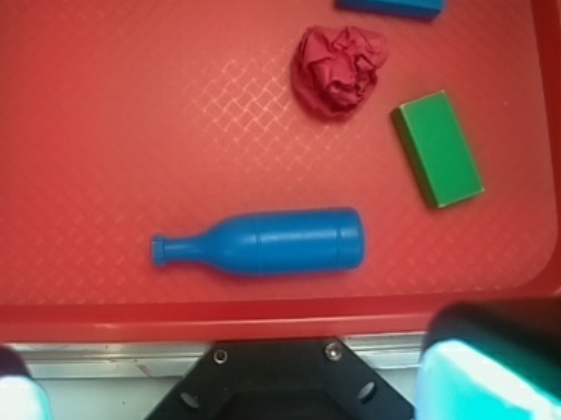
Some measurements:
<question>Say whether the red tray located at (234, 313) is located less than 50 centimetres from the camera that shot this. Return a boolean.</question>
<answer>true</answer>
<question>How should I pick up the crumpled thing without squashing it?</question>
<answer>Pinch it gently with light pressure.</answer>
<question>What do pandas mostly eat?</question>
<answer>Pandas mostly eat bamboo.</answer>
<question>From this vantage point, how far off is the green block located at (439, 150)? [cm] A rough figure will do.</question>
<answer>29 centimetres</answer>
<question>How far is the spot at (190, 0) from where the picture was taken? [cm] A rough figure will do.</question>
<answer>29 centimetres</answer>
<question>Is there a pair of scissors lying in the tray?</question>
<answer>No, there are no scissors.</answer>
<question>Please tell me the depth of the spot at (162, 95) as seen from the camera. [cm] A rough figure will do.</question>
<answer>29 centimetres</answer>
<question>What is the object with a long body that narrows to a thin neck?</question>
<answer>It is a blue toy bottle.</answer>
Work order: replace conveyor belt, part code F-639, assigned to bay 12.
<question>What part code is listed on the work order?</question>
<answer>The part code listed is F-639.</answer>
